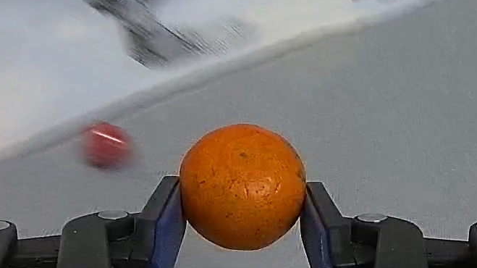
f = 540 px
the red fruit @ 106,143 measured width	3cm.
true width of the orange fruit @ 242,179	3cm.
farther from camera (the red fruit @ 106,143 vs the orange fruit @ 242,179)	The red fruit.
